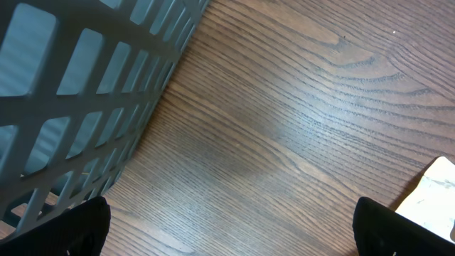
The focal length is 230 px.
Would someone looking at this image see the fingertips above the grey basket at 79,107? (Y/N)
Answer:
N
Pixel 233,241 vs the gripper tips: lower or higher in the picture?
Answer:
Lower
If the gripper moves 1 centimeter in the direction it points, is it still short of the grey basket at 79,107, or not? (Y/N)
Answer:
Y
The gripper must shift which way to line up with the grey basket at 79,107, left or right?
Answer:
Left
